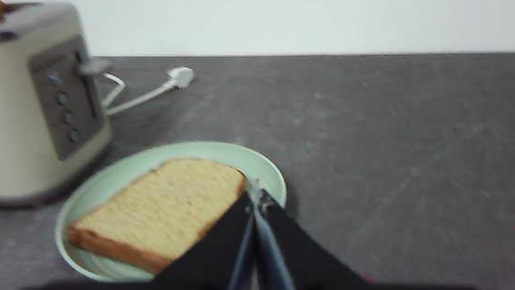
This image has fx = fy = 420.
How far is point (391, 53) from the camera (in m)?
0.741
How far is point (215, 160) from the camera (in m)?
0.448
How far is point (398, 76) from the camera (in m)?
0.645
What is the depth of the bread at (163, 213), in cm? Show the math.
True span ~ 14.1 cm
Endpoints: (104, 255), (232, 167)
Span in pixels = sqrt((232 - 104)**2 + (255 - 167)**2) = 155 px
Depth = focal length * true span / span in pixels = 420 * 14.1 / 155 = 38.2 cm
